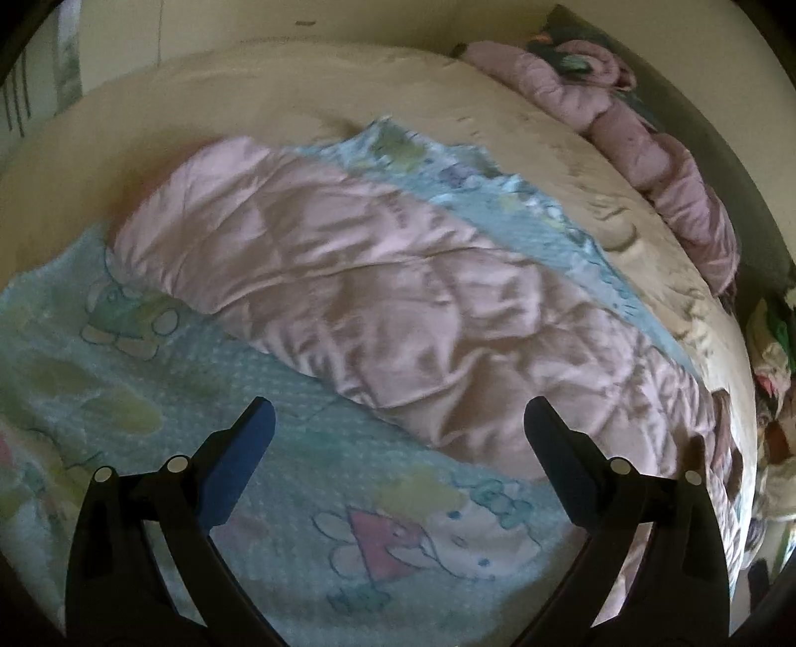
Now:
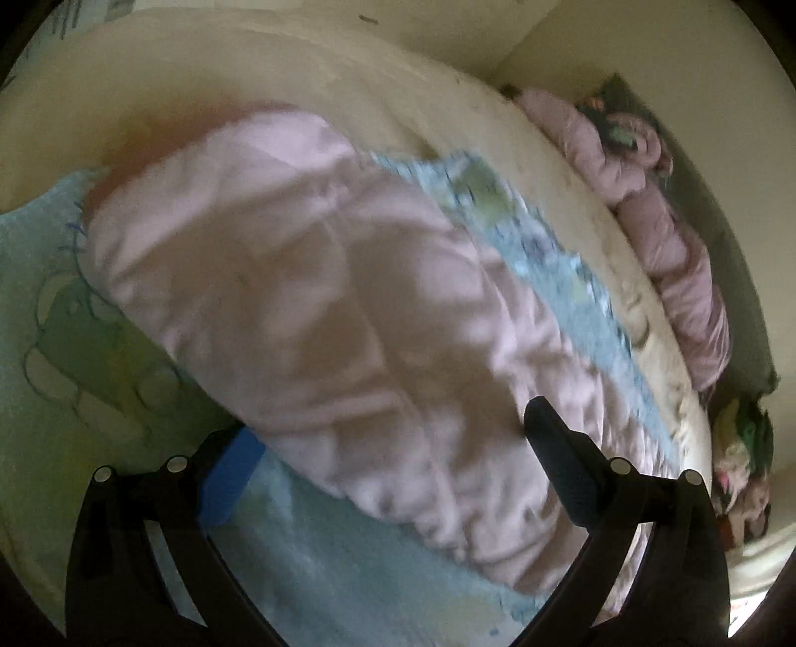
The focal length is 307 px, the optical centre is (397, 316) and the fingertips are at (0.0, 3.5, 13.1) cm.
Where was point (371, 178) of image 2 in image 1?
[281, 165]
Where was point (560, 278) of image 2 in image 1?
[486, 196]
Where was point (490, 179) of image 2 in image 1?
[399, 134]
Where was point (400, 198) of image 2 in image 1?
[303, 170]
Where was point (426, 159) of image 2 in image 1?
[349, 137]
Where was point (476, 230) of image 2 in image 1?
[393, 177]
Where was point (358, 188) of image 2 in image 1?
[270, 177]
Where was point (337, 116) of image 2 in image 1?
[269, 128]
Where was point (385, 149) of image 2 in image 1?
[310, 141]
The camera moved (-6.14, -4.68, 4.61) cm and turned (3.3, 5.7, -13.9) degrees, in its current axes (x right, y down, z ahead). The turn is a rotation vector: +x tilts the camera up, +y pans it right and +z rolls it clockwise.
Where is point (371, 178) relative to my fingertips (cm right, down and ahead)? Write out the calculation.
In image 1: (281, 165)
Lens distortion: too large to triangulate
Depth ~ 14.5 cm
Right of the camera ~ -1.3 cm
Down from the camera ~ -7.0 cm
From the fingertips = (right, down, depth) - fingertips = (-1.3, -7.0, 14.5) - (0.0, 3.5, 13.1) = (-1.3, -10.5, 1.4) cm
Would the fingertips close on that exact spot? no
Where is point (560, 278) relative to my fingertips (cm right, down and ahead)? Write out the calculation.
In image 1: (486, 196)
Lens distortion: too large to triangulate
Depth ~ 24.8 cm
Right of the camera ~ 14.8 cm
Down from the camera ~ -3.4 cm
From the fingertips = (right, down, depth) - fingertips = (14.8, -3.4, 24.8) - (0.0, 3.5, 13.1) = (14.8, -6.9, 11.7) cm
Would the fingertips close on that exact spot? no
